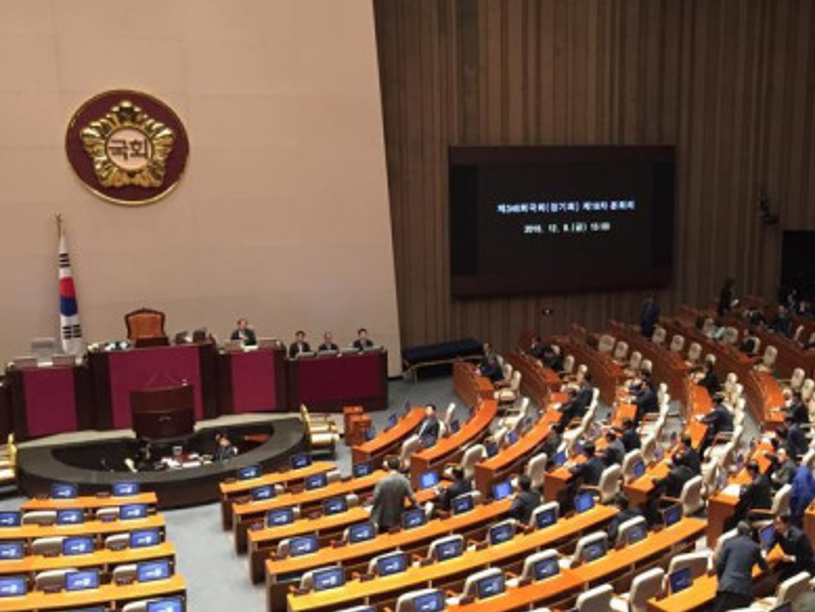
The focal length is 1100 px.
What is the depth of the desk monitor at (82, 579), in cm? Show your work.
Endpoints: (64, 581), (101, 577)
Real size ~ 30.8 cm
Apparent size = sqrt((101 - 64)**2 + (581 - 577)**2) = 37 px
Depth = focal length * real size / apparent size = 1100 * 30.8 / 37 = 915.7 cm
